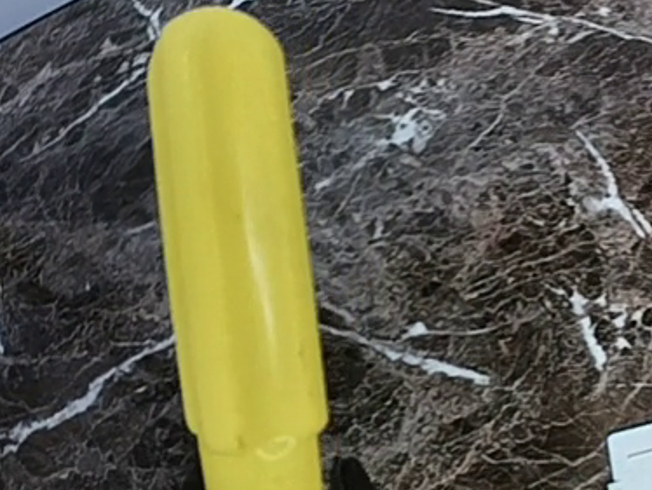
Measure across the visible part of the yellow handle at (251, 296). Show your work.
Physical size ≈ 1.7 cm
Endpoints: (172, 306), (312, 289)
Apparent size = √((312 - 172)² + (306 - 289)²) = 141 px
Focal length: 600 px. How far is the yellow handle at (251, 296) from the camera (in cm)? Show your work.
Depth = focal length · physical size / apparent size = 600 · 1.7 / 141 = 7.2 cm
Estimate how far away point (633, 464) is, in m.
0.20
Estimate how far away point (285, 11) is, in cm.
39.4
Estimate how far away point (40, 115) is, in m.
0.40
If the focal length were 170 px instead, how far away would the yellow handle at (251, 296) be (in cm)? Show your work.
Depth = focal length · physical size / apparent size = 170 · 1.7 / 141 = 2.0 cm
